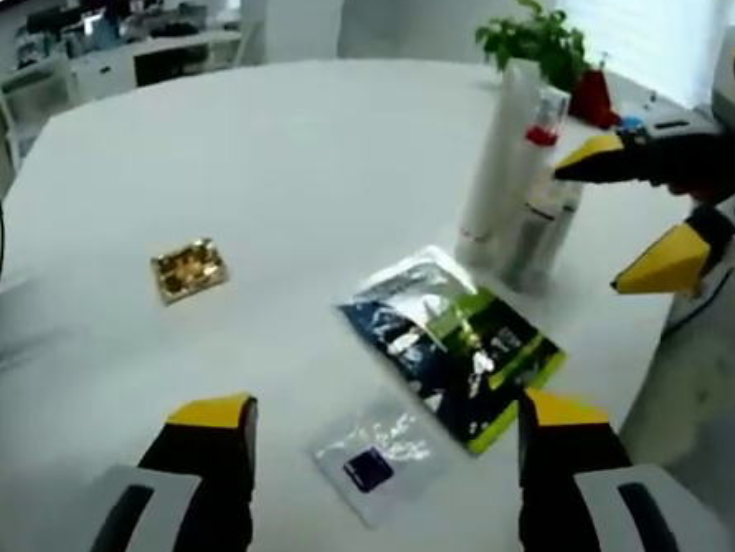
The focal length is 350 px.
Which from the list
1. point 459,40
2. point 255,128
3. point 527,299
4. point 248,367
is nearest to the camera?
point 248,367

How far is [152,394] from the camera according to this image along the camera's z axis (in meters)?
0.20

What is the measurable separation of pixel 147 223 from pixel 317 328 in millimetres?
231

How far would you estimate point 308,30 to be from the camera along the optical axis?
237.8cm

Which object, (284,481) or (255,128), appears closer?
(284,481)

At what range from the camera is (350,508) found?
0.543ft

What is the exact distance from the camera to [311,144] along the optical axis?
49.2 centimetres

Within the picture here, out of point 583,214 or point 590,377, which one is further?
point 583,214

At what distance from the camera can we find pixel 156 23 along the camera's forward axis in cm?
222.7

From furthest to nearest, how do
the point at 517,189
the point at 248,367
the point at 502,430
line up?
the point at 517,189
the point at 248,367
the point at 502,430

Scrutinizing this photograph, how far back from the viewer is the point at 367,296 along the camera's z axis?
28.1cm

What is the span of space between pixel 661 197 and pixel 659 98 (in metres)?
1.77

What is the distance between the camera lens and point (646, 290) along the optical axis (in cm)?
11.7

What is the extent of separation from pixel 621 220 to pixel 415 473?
0.48 metres

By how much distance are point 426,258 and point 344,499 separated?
0.724ft

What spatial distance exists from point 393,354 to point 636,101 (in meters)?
2.46

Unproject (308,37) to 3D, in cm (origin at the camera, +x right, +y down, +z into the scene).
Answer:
(-52.1, -198.3, 242.1)

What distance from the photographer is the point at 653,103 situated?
1036mm

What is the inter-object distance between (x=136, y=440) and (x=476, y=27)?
305.9cm

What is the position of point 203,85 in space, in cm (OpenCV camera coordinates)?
(-44.3, -49.4, 75.9)

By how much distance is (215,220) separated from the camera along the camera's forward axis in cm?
33.8

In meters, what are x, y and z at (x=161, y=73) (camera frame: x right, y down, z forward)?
(-1.737, -1.609, 2.168)

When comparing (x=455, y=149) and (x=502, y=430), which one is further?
(x=455, y=149)
